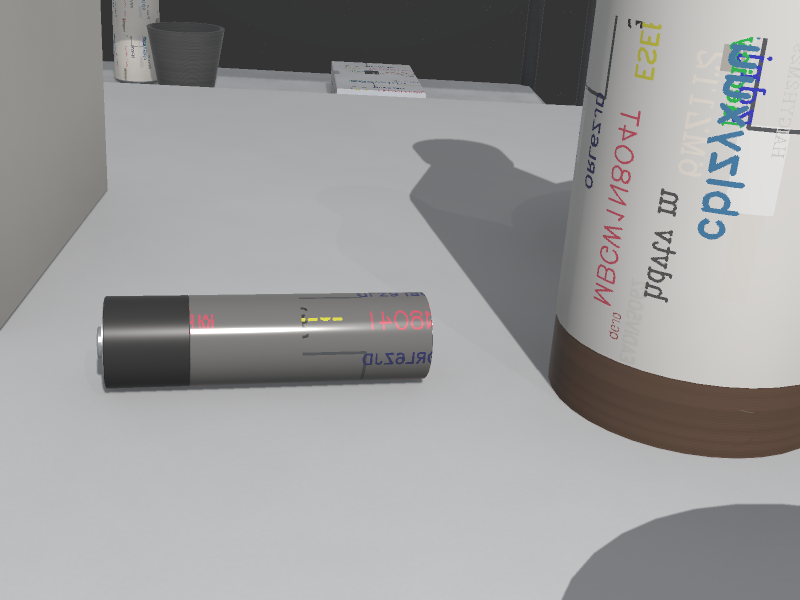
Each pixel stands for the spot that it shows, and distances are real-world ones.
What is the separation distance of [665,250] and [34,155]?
15.1cm

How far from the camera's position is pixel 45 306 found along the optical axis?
24.5 centimetres

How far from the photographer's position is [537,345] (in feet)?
0.797

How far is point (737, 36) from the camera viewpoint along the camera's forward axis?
0.172m

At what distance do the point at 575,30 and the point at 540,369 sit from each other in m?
2.770

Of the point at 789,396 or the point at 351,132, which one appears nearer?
the point at 789,396

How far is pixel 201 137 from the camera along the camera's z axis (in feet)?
1.336

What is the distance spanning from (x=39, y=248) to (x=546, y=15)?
2.734 metres

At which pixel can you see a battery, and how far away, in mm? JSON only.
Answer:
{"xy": [263, 338], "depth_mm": 205}

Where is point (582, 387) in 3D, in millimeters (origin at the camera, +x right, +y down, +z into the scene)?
(37, 18, 210)

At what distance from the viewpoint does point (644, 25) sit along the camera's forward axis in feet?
0.596

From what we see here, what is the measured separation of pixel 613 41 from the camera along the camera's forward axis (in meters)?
0.189

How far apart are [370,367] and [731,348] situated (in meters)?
0.070

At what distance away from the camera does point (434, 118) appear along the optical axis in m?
0.469

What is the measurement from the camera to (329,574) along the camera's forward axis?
15.8 cm

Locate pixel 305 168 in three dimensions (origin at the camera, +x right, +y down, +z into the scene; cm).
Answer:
(-3.4, -4.7, 37.5)

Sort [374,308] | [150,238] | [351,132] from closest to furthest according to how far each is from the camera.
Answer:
[374,308]
[150,238]
[351,132]

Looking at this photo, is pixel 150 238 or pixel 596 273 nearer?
pixel 596 273
